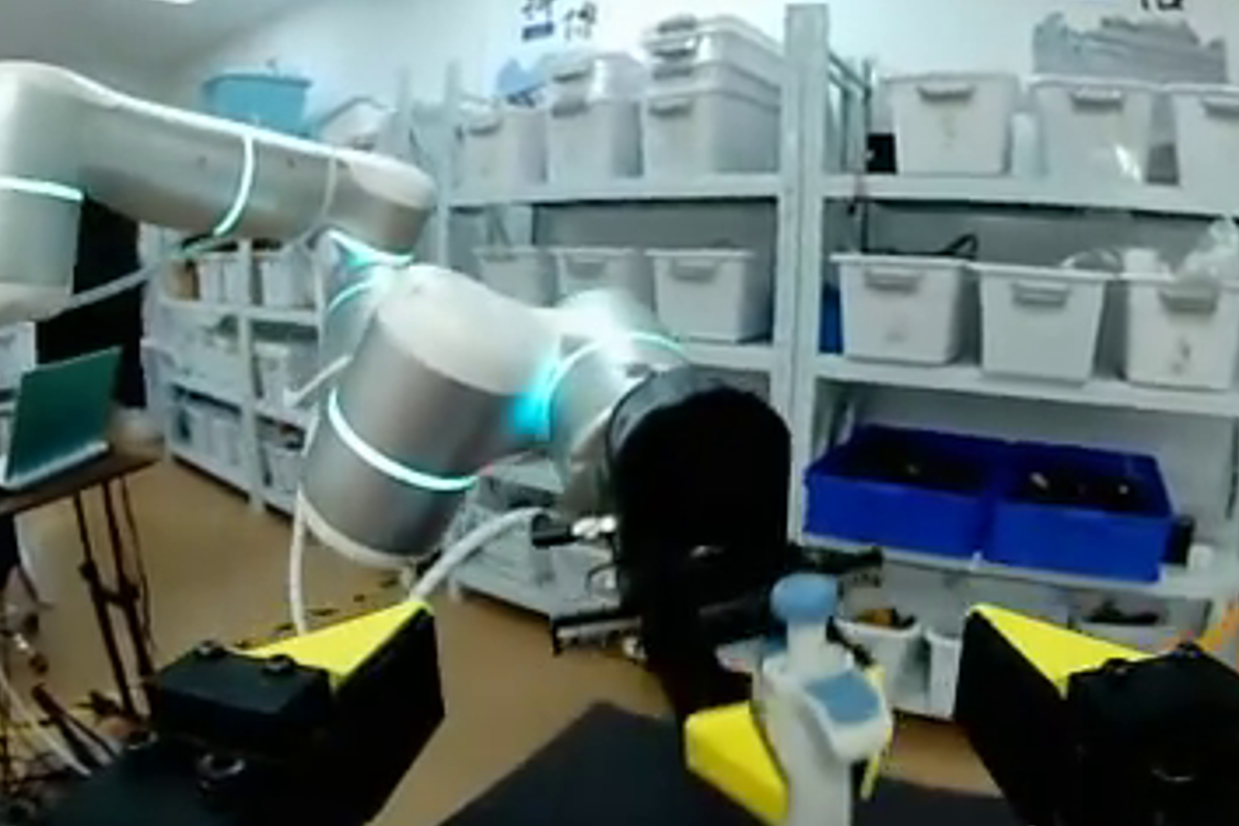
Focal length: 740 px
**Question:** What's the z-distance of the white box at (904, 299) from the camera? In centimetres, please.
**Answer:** 154.2

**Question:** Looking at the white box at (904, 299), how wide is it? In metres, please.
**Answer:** 0.262

